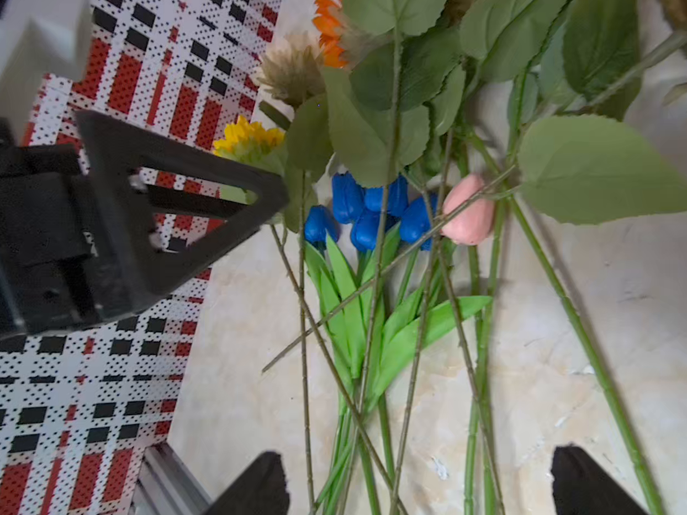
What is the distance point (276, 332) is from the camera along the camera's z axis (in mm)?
421

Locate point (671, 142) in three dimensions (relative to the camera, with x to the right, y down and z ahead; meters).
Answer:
(0.182, -0.060, 0.176)

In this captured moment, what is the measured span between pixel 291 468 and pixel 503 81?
36.1 cm

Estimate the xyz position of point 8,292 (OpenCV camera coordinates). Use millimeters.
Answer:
(-103, 11, 141)

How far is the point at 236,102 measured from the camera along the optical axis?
2.070ft

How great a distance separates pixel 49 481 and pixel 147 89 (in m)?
0.48

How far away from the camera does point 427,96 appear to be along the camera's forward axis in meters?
0.26

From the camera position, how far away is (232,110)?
2.059 ft

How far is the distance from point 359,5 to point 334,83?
0.05 m

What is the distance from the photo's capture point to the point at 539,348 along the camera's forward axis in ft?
0.68

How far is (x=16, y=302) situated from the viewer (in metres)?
0.14

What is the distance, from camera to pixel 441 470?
9.46 inches

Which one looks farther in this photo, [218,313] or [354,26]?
[218,313]

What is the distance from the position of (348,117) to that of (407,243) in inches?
3.92

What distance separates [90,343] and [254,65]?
0.44 meters

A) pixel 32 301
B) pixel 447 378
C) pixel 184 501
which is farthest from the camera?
pixel 184 501

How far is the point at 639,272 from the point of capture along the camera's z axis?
175 millimetres

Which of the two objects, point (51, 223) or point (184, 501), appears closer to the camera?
point (51, 223)

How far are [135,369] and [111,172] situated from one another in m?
0.51

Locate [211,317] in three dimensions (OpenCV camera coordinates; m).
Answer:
(-0.168, 0.076, 0.538)

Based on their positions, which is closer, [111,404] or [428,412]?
[428,412]

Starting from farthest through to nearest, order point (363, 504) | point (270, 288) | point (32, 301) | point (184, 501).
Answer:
point (184, 501), point (270, 288), point (363, 504), point (32, 301)

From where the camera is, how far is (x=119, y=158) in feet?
0.51
